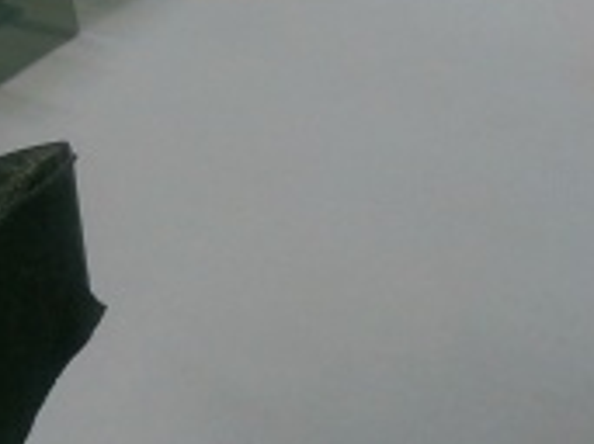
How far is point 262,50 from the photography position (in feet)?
1.018

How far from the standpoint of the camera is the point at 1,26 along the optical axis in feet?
0.950

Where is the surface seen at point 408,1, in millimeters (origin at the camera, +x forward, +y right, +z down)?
(337, 51, -100)

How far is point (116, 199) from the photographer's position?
0.797 feet

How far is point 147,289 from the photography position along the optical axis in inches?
8.29

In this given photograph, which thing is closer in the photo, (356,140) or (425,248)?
(425,248)

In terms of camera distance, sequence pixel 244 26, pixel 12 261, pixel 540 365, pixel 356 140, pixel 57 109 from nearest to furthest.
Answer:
pixel 12 261 → pixel 540 365 → pixel 356 140 → pixel 57 109 → pixel 244 26

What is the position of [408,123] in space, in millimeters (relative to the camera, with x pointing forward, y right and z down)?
(263, 39, -35)

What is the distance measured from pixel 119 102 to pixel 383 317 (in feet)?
0.473

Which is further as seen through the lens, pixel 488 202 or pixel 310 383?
pixel 488 202

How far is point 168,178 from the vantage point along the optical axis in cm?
24.9

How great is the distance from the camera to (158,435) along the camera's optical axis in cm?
17.5

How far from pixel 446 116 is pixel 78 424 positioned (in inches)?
6.25

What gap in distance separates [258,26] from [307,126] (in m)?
0.082

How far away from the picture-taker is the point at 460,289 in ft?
0.663

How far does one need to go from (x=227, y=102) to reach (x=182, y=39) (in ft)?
0.187

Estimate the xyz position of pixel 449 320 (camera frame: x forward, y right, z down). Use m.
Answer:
(0.194, 0.040, 0.025)

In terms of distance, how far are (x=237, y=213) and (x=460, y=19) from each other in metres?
0.151

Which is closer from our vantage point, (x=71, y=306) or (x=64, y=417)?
(x=71, y=306)

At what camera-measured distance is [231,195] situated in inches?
9.43

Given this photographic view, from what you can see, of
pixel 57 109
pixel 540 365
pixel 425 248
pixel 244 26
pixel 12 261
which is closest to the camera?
pixel 12 261

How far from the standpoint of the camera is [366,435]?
170 millimetres

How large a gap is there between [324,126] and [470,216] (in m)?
0.067
